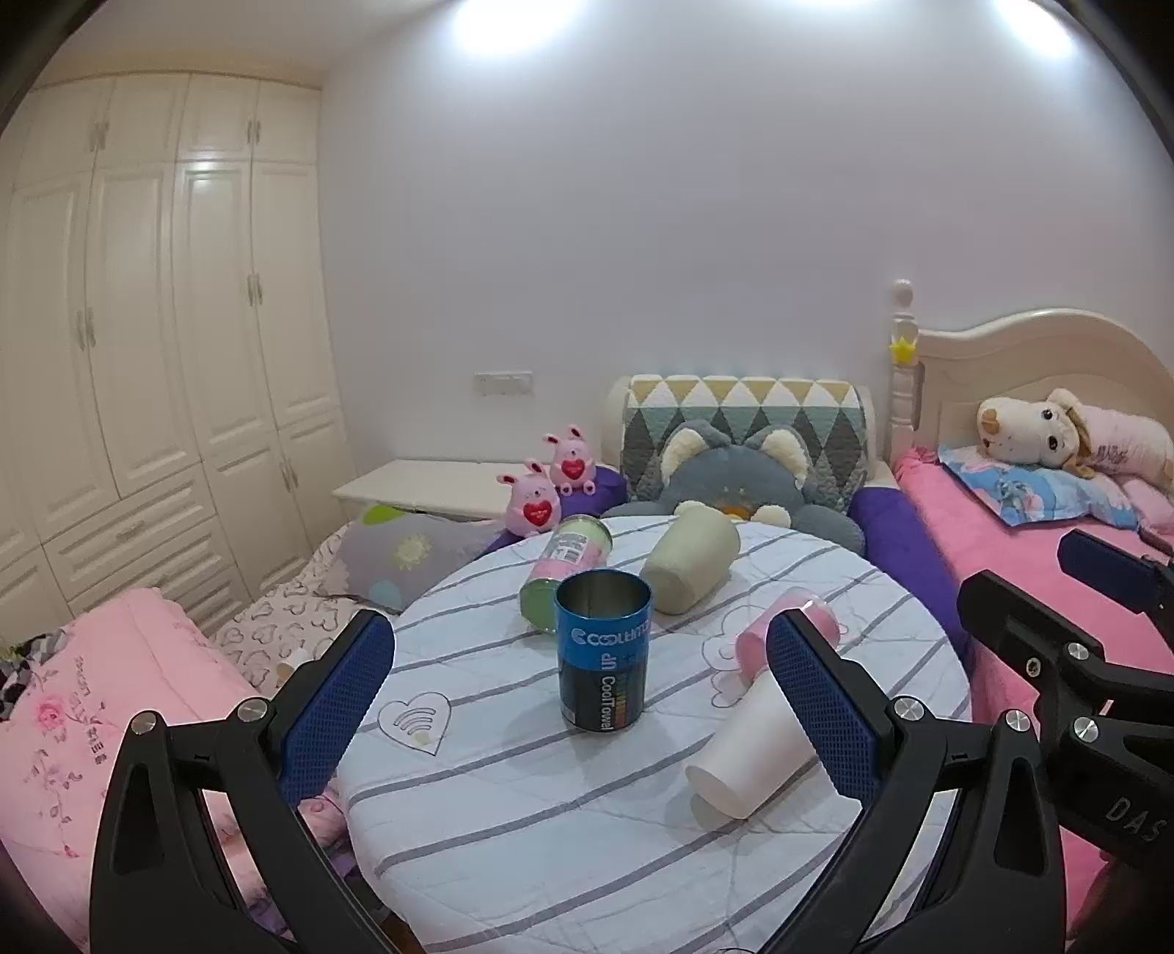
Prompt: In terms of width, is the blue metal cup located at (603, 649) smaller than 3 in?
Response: Yep

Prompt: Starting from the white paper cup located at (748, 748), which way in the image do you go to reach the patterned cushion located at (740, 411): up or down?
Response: Up

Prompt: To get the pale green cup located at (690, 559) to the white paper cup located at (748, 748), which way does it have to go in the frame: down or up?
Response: Down

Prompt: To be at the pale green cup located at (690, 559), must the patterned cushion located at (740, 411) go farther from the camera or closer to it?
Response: Closer

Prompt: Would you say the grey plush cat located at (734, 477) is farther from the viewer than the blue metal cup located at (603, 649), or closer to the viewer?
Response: Farther

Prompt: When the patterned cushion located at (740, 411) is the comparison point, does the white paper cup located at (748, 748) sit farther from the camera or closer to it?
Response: Closer

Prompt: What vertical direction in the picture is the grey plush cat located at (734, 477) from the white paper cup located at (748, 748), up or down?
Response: Up

